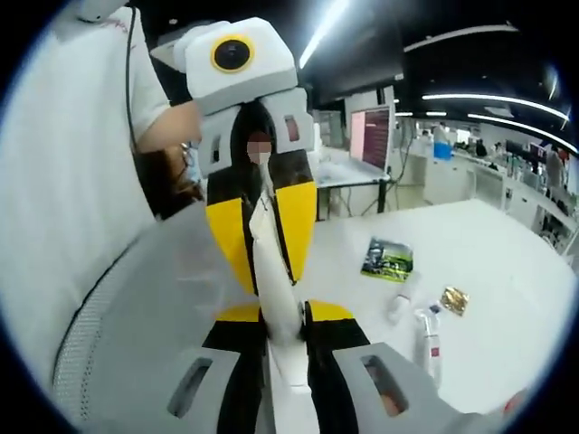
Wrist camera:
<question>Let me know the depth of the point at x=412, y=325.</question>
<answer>226 millimetres</answer>
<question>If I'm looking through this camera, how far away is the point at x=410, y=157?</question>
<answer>2775 millimetres</answer>
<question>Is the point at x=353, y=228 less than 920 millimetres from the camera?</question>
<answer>yes</answer>
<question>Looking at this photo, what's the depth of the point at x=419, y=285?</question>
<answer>303 millimetres</answer>
